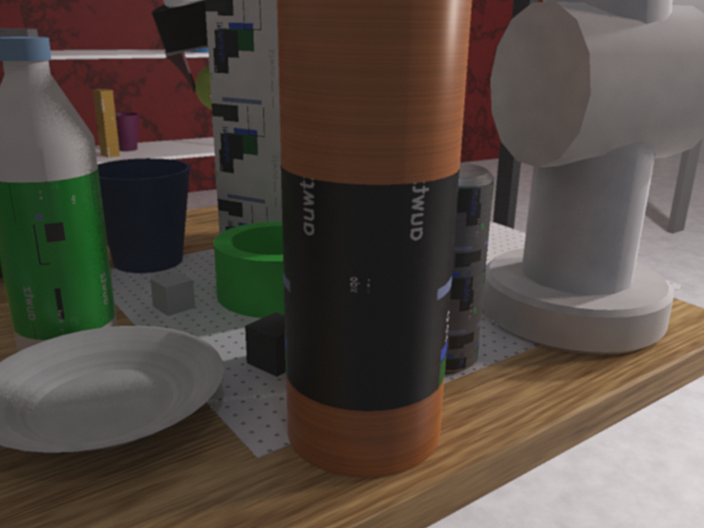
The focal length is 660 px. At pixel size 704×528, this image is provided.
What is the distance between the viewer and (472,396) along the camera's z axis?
1.376ft

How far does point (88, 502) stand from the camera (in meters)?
0.325

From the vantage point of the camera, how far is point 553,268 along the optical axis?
0.489 metres

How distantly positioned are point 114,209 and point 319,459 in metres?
0.333

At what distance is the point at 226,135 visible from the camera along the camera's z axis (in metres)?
0.620

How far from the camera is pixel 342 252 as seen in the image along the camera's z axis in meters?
0.301

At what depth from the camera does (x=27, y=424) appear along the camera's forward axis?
374 mm

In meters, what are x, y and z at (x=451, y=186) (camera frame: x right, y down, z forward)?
(0.047, -0.036, 0.310)

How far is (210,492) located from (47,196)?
0.216 meters

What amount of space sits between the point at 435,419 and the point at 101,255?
0.258 m

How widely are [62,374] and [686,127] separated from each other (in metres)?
0.443

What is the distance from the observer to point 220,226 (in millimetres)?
658

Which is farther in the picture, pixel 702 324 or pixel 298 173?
pixel 702 324

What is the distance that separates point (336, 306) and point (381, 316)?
0.022 meters

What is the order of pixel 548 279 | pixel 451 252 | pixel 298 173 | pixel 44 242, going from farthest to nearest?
1. pixel 548 279
2. pixel 44 242
3. pixel 451 252
4. pixel 298 173

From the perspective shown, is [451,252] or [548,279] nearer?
[451,252]

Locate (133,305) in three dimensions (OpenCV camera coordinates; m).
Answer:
(-0.177, 0.034, 0.539)

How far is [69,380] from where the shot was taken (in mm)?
422

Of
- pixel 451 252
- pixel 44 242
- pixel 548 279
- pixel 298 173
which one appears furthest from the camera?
pixel 548 279

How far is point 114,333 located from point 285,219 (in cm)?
19.5

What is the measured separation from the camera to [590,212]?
0.464m

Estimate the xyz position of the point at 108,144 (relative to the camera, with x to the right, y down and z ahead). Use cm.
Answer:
(-69.8, -34.4, 191.4)

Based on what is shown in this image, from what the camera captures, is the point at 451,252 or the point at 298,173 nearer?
the point at 298,173
